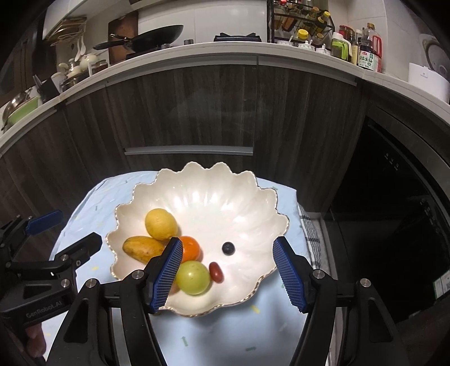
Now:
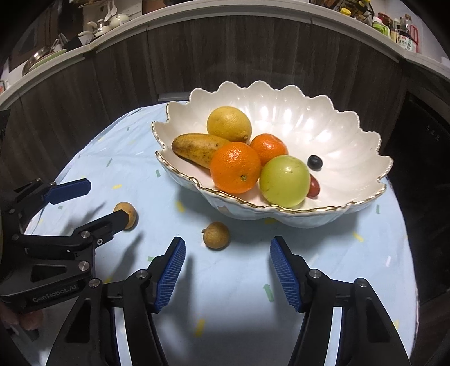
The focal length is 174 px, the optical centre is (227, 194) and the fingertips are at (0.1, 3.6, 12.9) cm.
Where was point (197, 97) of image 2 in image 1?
[139, 193]
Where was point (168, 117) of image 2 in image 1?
[117, 223]
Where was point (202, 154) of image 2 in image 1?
[140, 258]
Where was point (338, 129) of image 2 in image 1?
[257, 207]
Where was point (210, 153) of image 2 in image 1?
[144, 258]
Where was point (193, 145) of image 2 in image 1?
[134, 252]
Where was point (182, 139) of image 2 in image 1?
[127, 246]
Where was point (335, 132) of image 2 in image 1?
[254, 210]
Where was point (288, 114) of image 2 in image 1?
[217, 194]
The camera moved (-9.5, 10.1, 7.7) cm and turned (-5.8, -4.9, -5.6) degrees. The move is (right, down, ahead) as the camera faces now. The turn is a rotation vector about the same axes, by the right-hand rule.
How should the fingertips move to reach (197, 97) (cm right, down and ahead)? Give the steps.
In image 1: (139, 193)
Lens distortion: too large to triangulate
Estimated depth ≈ 23.9 cm
Right of the camera ≈ -4.6 cm
Down from the camera ≈ -15.0 cm
From the fingertips = (right, down, depth) − fingertips = (-4.6, -15.0, 23.9) − (0.1, 3.6, 12.9) = (-4.7, -18.6, 11.0) cm
Would closing now pinch that exact spot? no
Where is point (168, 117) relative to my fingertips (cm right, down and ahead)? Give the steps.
In image 1: (117, 223)
Lens distortion: too large to triangulate
Estimated depth ≈ 19.3 cm
Right of the camera ≈ -7.3 cm
Down from the camera ≈ -9.5 cm
From the fingertips = (right, down, depth) − fingertips = (-7.3, -9.5, 19.3) − (0.1, 3.6, 12.9) = (-7.4, -13.1, 6.4) cm
Would closing now pinch that exact spot? no
